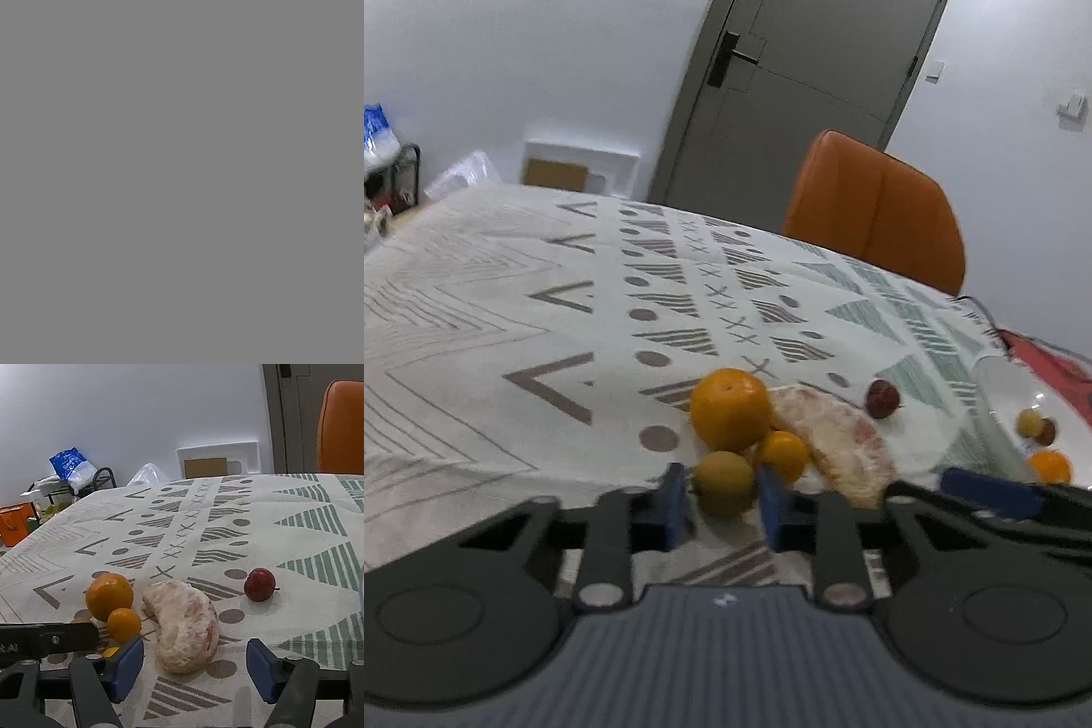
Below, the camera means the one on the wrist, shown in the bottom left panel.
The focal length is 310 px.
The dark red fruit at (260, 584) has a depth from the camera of 22.2 cm.
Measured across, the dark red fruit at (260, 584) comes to 2.3 cm.
